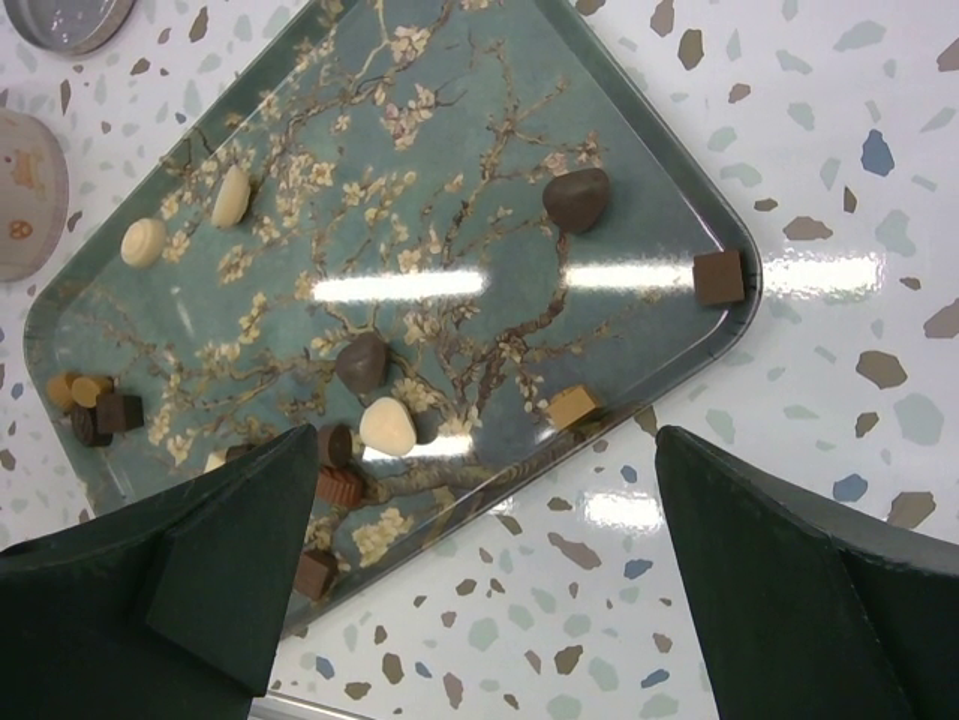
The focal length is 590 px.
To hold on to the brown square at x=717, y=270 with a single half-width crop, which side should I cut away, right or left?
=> left
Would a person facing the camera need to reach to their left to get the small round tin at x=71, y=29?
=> no
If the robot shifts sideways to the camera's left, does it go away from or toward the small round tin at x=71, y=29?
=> toward
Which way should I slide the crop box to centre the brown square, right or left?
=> right
